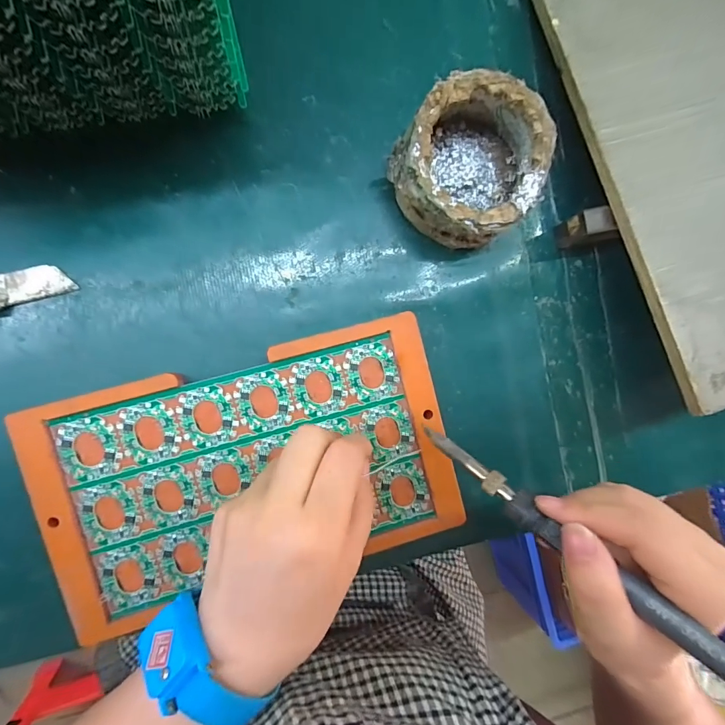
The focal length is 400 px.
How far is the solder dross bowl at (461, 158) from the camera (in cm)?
24.1
